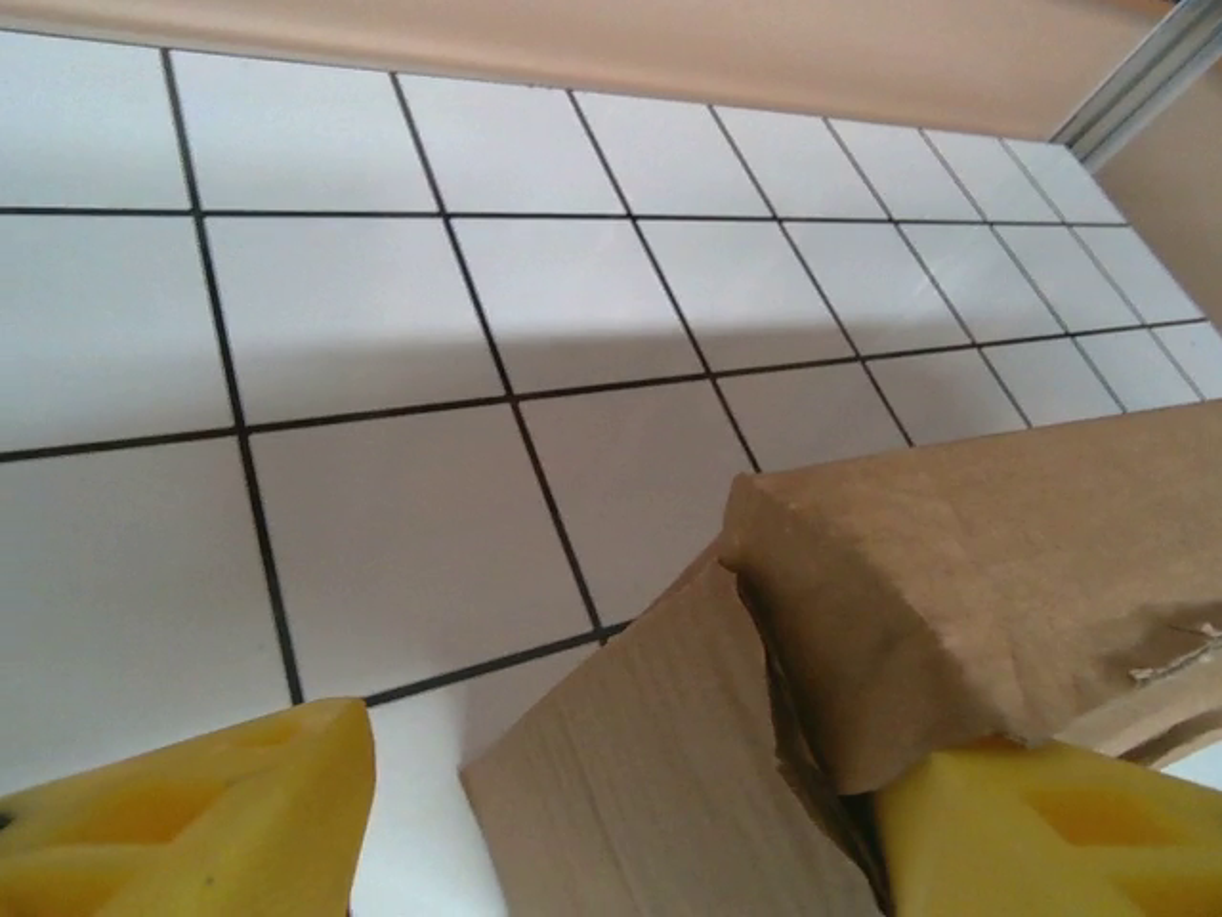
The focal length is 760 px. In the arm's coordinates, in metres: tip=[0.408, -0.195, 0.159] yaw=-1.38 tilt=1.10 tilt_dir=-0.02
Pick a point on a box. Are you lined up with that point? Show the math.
Box: at (884, 610)
Where the gripper would land if lowered vertically: (412, 866)
Gap right in the image: about 0.019 m
Gap up in the image: about 0.009 m
Image right, in the arm's axes = (cos(yaw), sin(yaw)) = (cos(-1.38), sin(-1.38)) = (0.190, -0.982)
Image up, in the arm's axes = (-sin(yaw), cos(yaw)) = (0.982, 0.190)
Move = gap right * image right + gap up * image up = 0.019 * (0.190, -0.982) + 0.009 * (0.982, 0.190) = (0.012, -0.017) m
Target = tip + move = (0.408, -0.195) + (0.012, -0.017) = (0.420, -0.212) m
Length of the move = sqrt(0.012^2 + (-0.017)^2) = 0.021 m
Lined up (within 0.02 m)? 0.021 >= 0.02, so no
